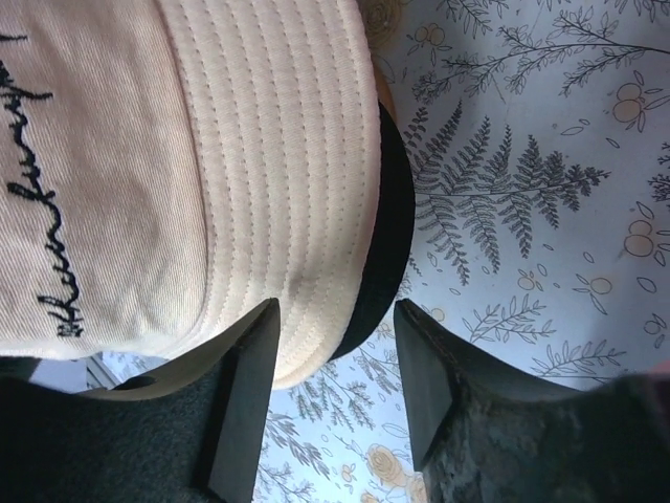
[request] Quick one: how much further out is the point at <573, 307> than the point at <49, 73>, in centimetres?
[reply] 9.9 centimeters
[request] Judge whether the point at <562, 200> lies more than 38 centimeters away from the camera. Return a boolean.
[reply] false
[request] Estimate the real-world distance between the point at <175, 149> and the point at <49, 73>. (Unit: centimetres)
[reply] 3.5 centimeters
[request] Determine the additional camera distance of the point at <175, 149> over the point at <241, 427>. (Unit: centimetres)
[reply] 3.3 centimeters
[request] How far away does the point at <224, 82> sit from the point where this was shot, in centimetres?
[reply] 12.2 centimeters
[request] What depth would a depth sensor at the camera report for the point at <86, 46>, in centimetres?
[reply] 10.7 centimeters
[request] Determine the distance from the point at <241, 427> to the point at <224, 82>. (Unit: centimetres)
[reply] 9.7 centimeters
